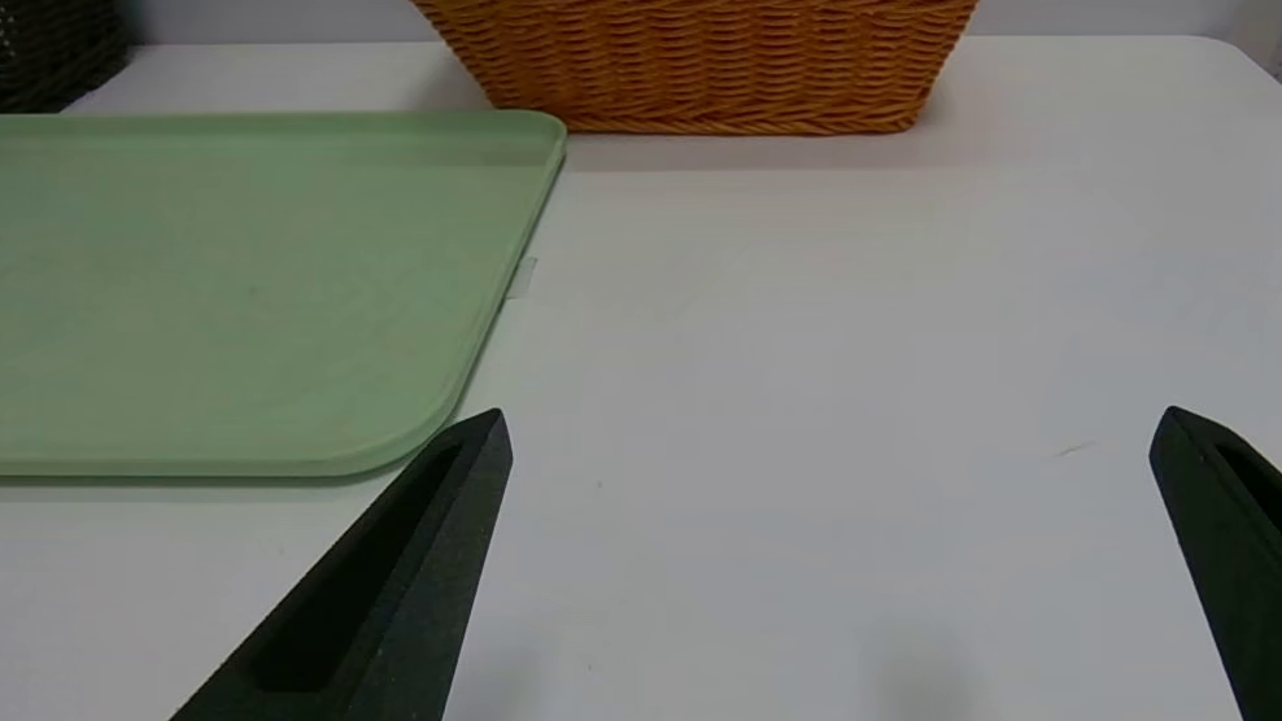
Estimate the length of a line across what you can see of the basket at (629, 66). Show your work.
Actual span: about 23.5 cm
Opposite edges: (467, 67), (940, 67)
Span in pixels = 940 - 467 = 473 px
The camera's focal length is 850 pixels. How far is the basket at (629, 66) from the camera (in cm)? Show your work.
Distance from the camera = focal length * actual span / span in pixels = 850 * 23.5 / 473 = 42.2 cm
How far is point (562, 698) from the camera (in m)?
0.201
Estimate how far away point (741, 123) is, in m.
0.436
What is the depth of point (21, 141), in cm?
43.5
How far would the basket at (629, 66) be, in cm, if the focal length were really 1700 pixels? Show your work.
Distance from the camera = focal length * actual span / span in pixels = 1700 * 23.5 / 473 = 84.5 cm
